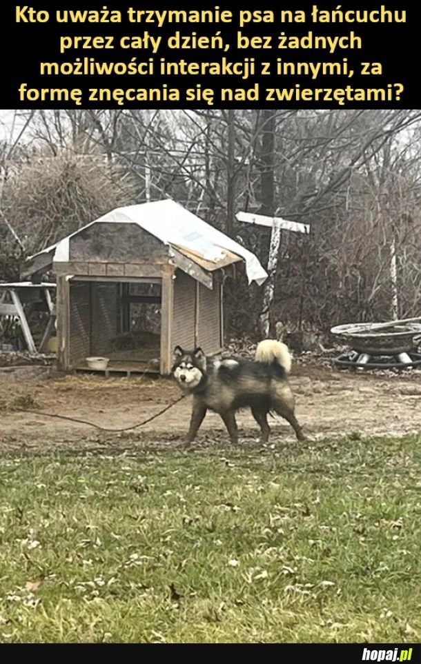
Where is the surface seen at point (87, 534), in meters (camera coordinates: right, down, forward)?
(-0.70, 1.16, 5.24)

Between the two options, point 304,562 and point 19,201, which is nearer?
point 304,562

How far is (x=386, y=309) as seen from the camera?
2028 cm

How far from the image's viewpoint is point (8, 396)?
1409 centimetres

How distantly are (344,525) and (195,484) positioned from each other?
194 cm

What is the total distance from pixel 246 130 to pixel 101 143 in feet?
12.0

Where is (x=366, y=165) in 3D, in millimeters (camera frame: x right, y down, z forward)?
(3952, -4206, 23203)

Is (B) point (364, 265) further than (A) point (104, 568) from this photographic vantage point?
Yes

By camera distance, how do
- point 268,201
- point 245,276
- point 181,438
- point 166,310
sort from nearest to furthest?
point 181,438 < point 166,310 < point 245,276 < point 268,201

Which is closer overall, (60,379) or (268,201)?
(60,379)

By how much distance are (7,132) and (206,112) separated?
805 centimetres

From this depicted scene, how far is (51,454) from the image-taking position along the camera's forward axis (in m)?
9.41

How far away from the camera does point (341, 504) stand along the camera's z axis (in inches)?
235

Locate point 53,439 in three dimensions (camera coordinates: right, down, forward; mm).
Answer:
(-1878, 1288, 10977)

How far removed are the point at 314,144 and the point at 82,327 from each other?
942 cm

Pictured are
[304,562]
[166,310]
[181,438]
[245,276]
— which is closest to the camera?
[304,562]

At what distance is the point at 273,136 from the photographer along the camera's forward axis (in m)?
23.0

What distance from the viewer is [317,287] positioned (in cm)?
2031

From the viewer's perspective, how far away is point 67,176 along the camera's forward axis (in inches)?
802

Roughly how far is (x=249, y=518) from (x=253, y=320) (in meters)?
15.0

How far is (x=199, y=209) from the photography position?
23.6 m

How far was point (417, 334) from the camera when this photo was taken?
57.2 feet

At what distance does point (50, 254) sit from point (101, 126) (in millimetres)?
9584
